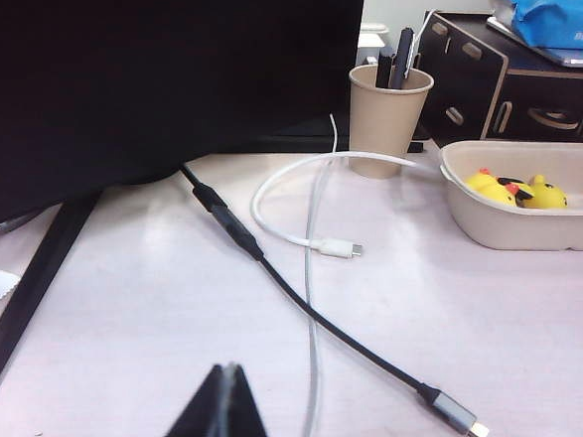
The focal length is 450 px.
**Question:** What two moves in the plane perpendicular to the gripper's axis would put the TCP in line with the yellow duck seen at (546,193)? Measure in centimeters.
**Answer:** right 23.1, down 9.7

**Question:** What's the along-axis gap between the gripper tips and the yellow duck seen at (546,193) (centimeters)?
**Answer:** 26.7

